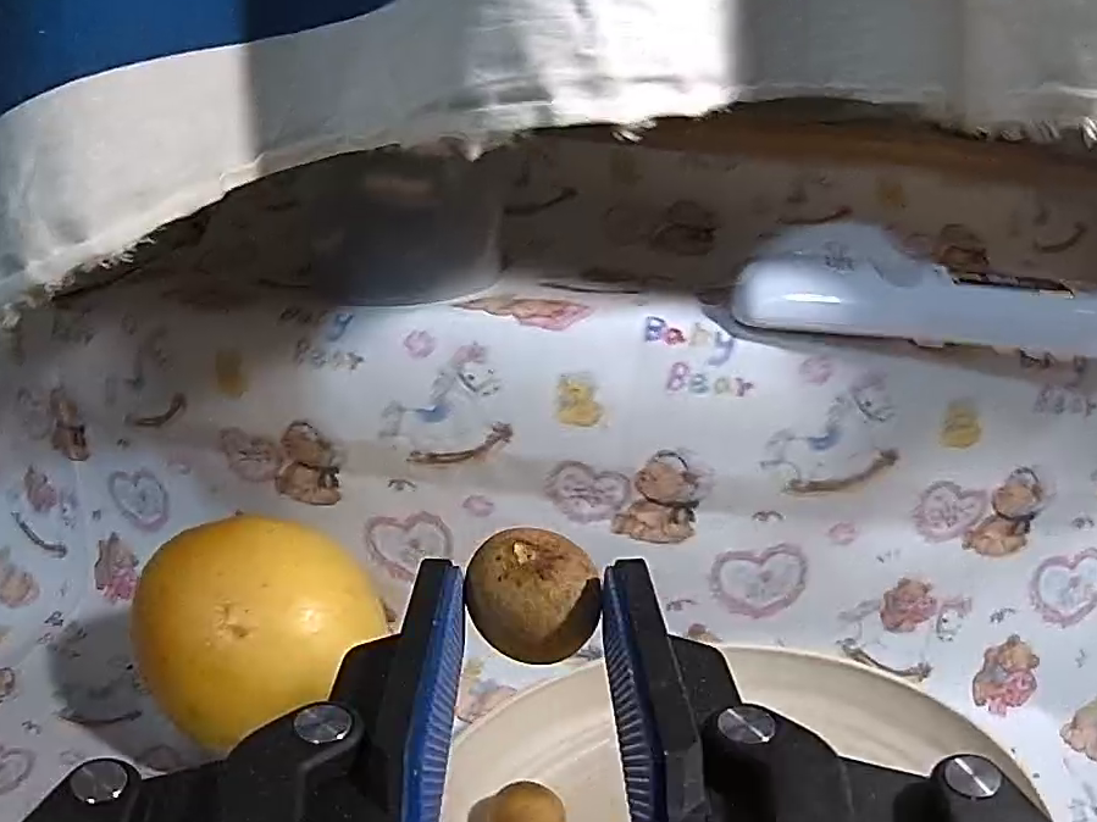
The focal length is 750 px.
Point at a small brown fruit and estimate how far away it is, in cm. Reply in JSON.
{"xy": [533, 596], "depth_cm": 11.9}
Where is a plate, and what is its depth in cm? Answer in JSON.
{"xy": [838, 700], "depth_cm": 23.7}
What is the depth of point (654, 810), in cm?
6.8
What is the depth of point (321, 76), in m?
0.211
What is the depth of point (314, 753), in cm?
7.1
